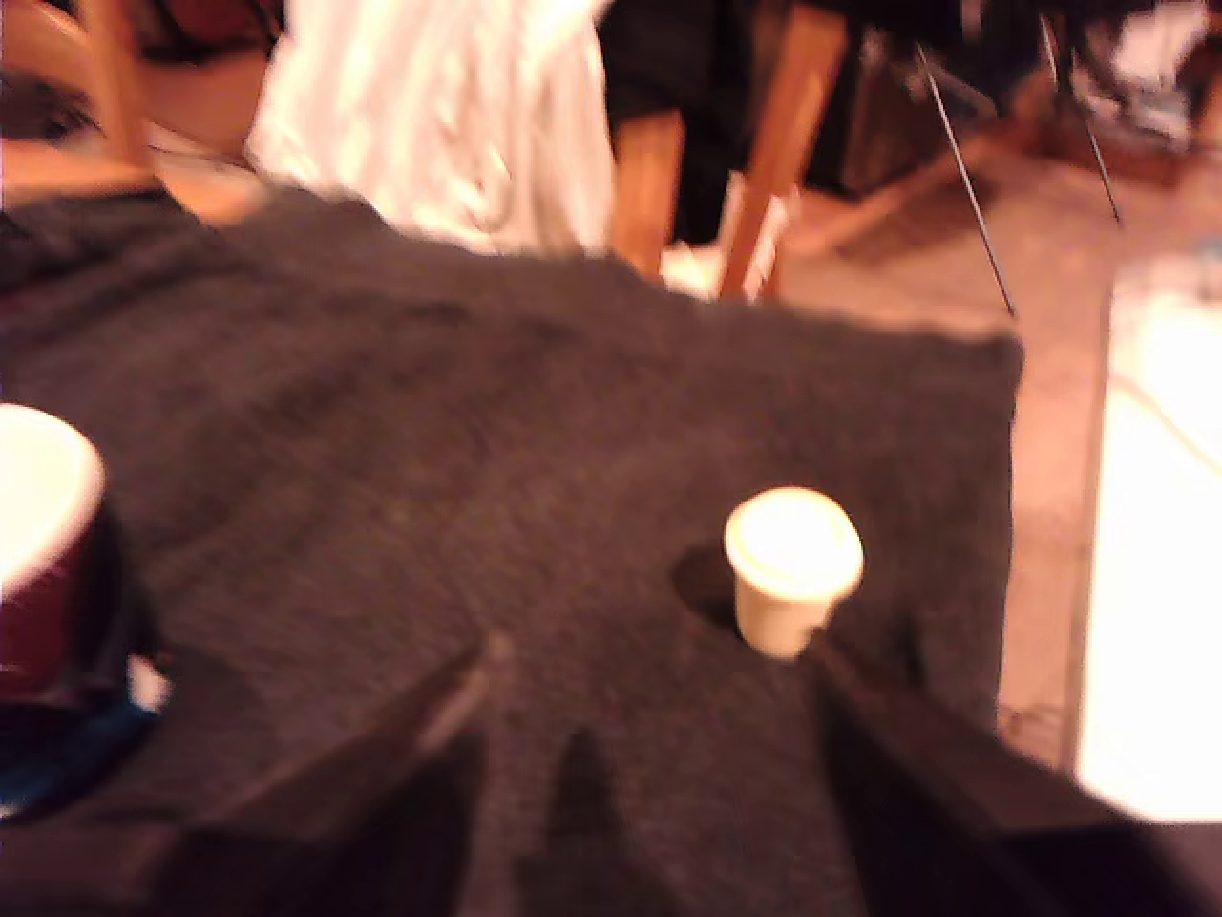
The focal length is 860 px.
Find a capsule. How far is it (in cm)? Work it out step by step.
Position in the image: (793, 566)
Edges: (733, 582), (863, 559)
Size in pixels = √((863 - 733)² + (582 - 559)²) = 132 px
Real size ≈ 3.5 cm
Distance = focal length · real size / size in pixels = 860 · 3.5 / 132 = 22.8 cm
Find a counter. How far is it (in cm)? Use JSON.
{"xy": [480, 440], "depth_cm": 32.6}
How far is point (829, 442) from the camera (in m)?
0.320
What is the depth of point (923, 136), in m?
2.184
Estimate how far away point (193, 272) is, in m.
0.420
